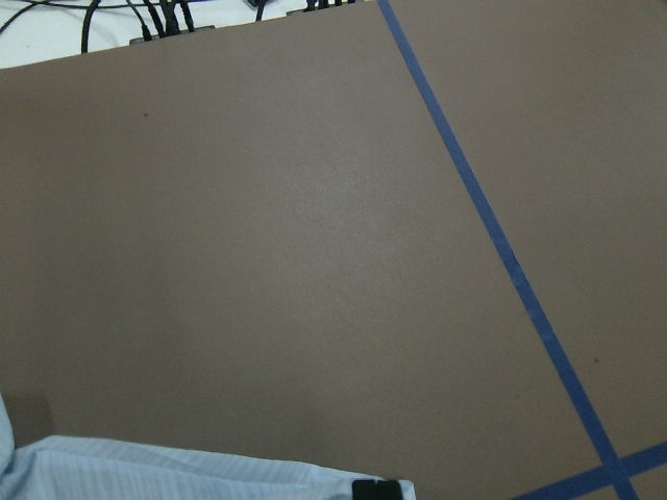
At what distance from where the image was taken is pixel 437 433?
0.883 feet

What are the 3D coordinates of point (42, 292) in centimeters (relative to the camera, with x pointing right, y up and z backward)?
(-18.4, -2.8, -30.2)

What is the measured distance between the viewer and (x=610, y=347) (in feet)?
0.964

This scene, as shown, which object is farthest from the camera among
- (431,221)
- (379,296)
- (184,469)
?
(431,221)

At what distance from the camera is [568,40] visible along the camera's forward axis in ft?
1.365

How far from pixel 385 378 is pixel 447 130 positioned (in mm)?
195

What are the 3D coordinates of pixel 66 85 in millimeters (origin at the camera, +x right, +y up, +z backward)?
(-212, 128, -379)

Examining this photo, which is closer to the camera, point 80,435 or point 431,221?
point 80,435

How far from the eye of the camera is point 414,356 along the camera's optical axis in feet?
0.946

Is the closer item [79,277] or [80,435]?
[80,435]

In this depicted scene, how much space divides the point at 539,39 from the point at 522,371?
11.53 inches

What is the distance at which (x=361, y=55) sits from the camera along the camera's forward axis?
0.402 metres

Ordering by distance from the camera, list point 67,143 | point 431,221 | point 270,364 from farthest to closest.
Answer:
point 67,143
point 431,221
point 270,364

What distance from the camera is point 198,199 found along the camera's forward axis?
13.19 inches

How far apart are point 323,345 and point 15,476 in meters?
0.177

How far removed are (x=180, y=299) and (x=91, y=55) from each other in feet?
0.771

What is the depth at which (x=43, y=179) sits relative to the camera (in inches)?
13.36

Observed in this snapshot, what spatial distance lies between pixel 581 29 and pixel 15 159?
0.471 m

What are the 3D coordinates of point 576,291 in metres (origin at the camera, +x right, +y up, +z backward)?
(0.156, -0.028, -0.310)

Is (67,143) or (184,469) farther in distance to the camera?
(67,143)

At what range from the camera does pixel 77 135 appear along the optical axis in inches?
14.07

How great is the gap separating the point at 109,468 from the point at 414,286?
20.1cm

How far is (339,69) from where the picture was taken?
39.4 cm
